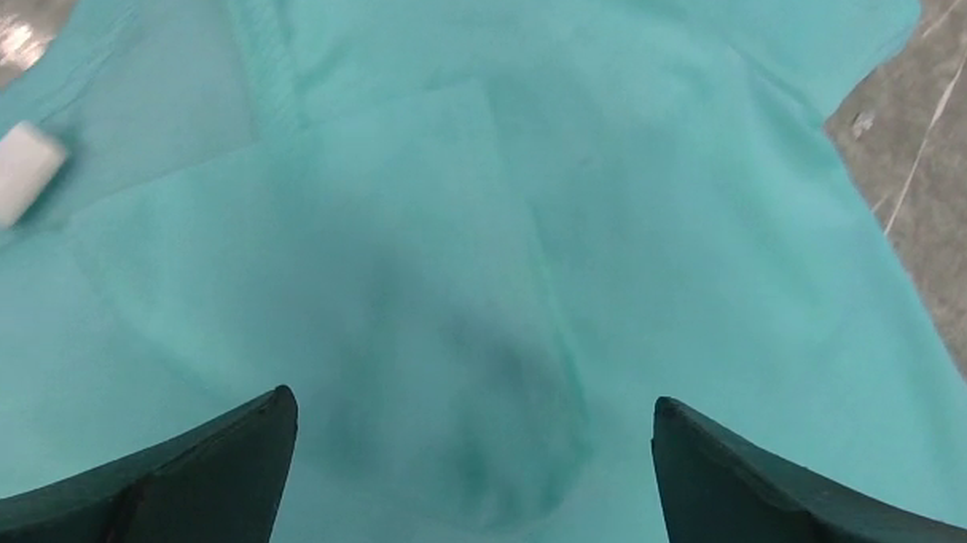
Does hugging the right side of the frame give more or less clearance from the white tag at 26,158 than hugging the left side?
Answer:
more
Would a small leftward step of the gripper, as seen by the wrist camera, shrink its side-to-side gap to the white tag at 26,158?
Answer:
yes
